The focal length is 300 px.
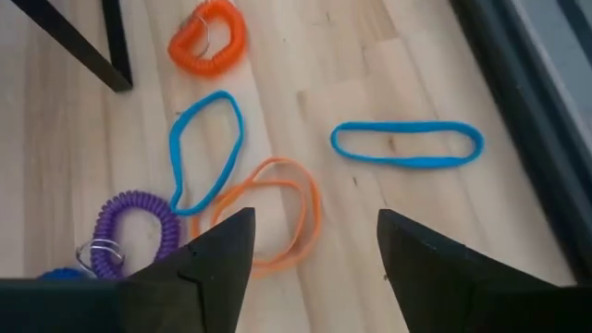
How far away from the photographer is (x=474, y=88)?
174 mm

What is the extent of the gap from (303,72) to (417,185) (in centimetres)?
9.3

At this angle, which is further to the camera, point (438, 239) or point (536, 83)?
point (536, 83)

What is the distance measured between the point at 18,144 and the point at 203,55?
0.124 meters

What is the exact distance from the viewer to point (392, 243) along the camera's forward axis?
9.3 cm

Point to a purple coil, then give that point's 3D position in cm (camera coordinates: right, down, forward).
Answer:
(134, 230), at (-8.6, 3.4, 16.2)

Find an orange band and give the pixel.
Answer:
(277,217)

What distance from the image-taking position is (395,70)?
179 millimetres

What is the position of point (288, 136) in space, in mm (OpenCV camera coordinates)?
(-3, -18, 172)

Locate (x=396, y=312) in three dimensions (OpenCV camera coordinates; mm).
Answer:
(51, 71, 147)

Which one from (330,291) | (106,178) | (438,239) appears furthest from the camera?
(106,178)

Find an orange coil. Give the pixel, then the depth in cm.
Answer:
[208,34], 19.1 cm

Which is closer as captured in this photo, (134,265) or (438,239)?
(438,239)

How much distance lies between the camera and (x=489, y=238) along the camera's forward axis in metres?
0.153

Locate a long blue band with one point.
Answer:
[406, 146]

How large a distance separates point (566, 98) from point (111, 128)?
25.0cm

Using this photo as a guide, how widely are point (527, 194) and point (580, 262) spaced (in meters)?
0.037

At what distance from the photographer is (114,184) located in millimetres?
170

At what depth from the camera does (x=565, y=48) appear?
16.0cm

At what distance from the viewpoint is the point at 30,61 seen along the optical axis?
0.194 metres

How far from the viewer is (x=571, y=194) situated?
141mm
